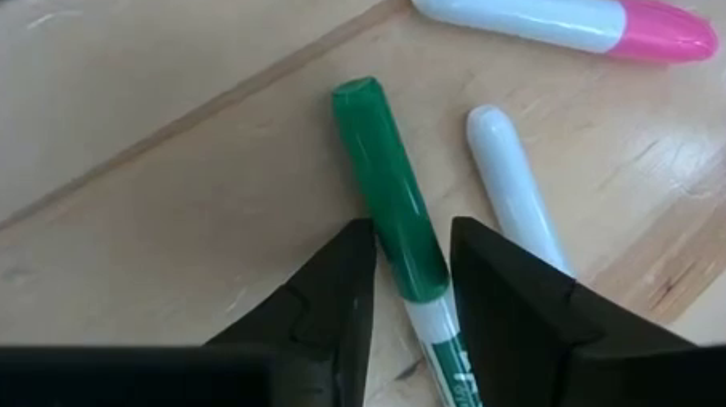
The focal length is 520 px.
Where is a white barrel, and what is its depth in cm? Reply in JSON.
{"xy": [510, 188], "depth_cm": 11.2}
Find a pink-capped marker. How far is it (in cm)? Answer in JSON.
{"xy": [568, 16], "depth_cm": 11.2}
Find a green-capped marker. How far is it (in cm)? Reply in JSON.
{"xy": [390, 181], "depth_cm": 9.9}
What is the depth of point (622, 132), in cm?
14.0
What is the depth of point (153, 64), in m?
0.09
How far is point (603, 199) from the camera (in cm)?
14.1
